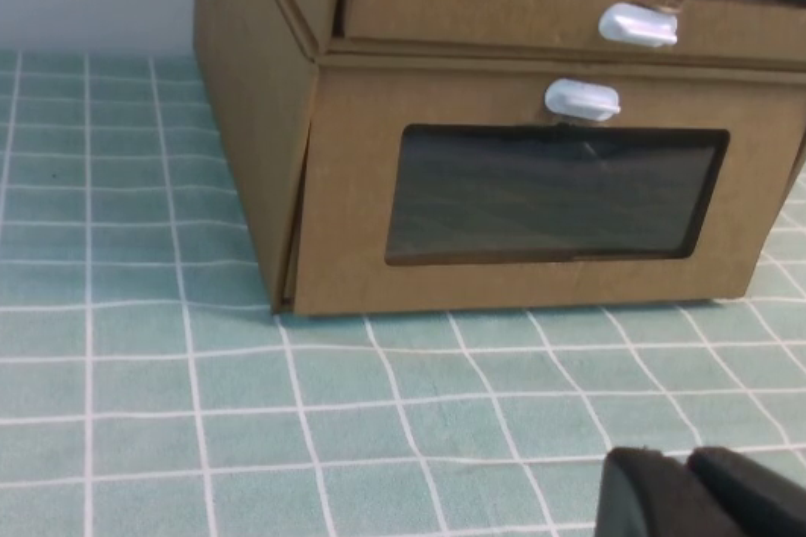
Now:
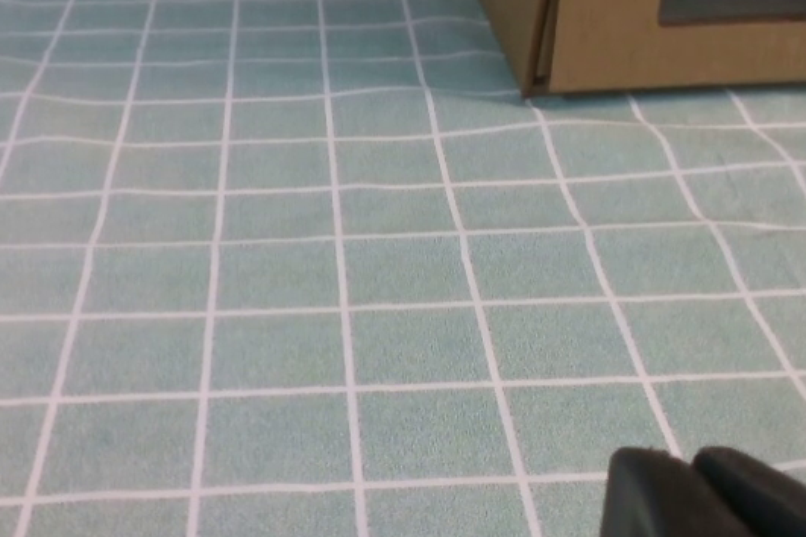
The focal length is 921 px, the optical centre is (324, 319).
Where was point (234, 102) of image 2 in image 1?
out of view
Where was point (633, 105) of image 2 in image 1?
[368, 326]
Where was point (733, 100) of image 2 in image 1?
[451, 323]
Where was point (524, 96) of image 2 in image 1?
[273, 313]
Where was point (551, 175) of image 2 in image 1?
[292, 402]
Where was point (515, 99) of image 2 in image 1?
[265, 316]
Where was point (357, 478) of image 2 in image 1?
out of view
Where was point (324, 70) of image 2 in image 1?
[87, 275]
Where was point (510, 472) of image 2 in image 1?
out of view
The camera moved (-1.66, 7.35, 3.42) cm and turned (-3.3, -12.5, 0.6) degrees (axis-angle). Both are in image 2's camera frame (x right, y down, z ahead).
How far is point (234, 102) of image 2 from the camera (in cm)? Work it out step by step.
Same point in image 1: out of view, so can't triangulate
Estimated depth ≈ 43.4 cm
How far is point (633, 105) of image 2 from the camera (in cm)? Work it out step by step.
Same point in image 1: (368, 326)
Lens distortion: small
Without the rotation = (368, 326) rotated by (3.3, 12.5, -0.6) degrees = (575, 270)
Disparity in y = 270 - 105 = 165 px
Pixels from centre = 270 - 319 = -49 px
Depth = (focal length · move down - pixels from centre · move ahead) / disparity = (921 · 7.35 - (-49) · 3.42) / 165 = (6769.35 - (-167.58)) / 165 = 6936.93 / 165 = 42.0 cm
